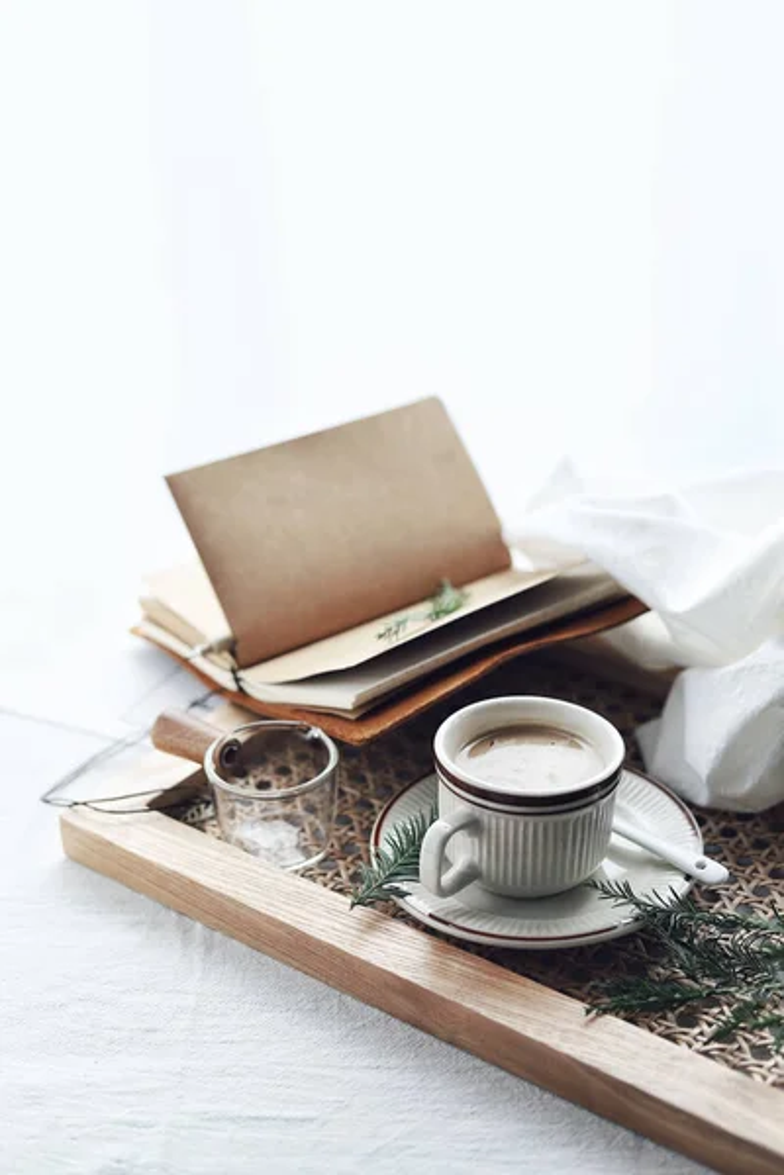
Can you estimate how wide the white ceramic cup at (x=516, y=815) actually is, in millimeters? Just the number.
87

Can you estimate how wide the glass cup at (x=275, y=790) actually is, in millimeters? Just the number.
58

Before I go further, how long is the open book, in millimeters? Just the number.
232

